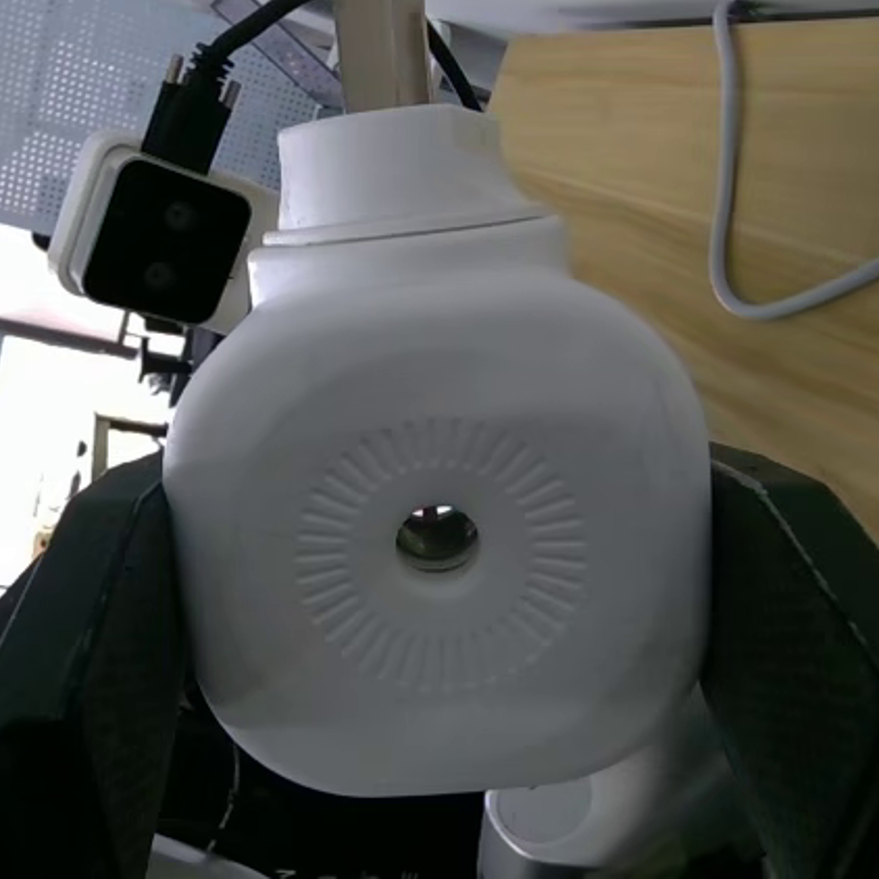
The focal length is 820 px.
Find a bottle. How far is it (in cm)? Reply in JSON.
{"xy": [438, 457], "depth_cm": 8.1}
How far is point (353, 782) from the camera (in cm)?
8.9
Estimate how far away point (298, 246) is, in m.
0.087
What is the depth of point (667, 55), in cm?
47.7
